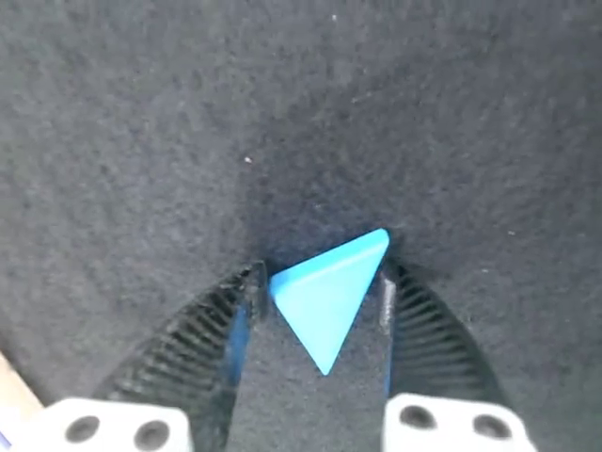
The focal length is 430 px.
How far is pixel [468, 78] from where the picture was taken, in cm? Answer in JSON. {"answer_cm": 9.3}
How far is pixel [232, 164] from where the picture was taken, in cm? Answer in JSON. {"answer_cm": 10.4}
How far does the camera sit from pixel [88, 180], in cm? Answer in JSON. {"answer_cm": 10.7}
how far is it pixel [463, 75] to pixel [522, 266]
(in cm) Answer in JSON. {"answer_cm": 5.3}
